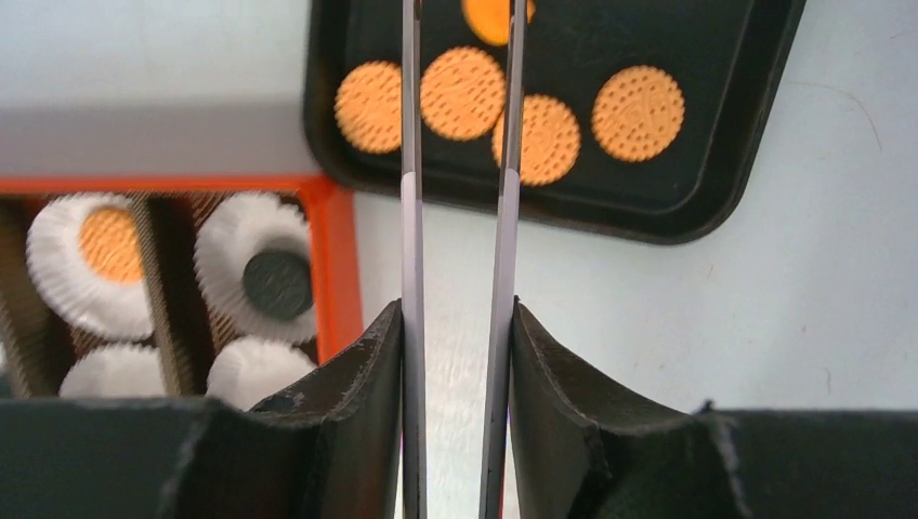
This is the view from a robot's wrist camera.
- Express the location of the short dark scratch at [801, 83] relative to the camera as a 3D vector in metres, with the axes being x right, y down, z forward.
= 0.183, -0.095, 0.249
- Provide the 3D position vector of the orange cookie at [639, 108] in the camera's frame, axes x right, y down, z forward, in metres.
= 0.095, -0.081, 0.249
